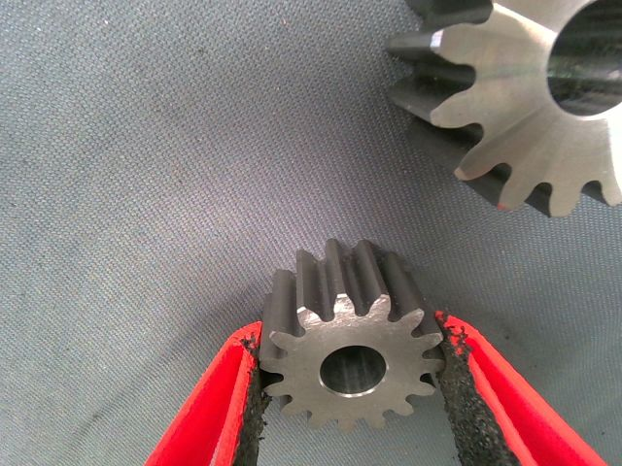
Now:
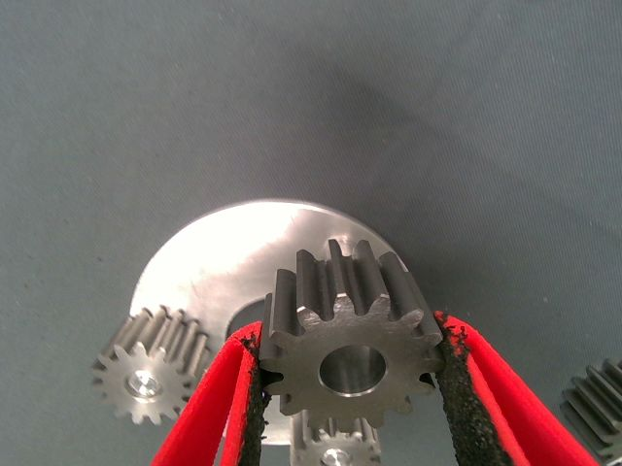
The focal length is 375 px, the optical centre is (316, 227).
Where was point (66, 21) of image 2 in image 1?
out of view
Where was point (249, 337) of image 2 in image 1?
on the gripper
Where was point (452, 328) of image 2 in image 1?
on the gripper
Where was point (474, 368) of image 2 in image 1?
on the gripper
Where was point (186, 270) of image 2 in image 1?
out of view
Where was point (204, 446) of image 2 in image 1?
on the gripper
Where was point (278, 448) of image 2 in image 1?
out of view
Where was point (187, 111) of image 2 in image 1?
out of view
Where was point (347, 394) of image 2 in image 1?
moved
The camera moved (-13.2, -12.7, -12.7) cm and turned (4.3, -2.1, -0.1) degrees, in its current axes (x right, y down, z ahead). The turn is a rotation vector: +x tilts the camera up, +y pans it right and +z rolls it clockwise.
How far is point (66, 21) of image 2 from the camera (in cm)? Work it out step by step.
Match in image 1: out of view, so can't triangulate
Depth ≈ 13.1 cm
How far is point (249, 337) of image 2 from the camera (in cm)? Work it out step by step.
Match in image 1: it moves with the camera, so can't triangulate
Depth ≈ 8.2 cm
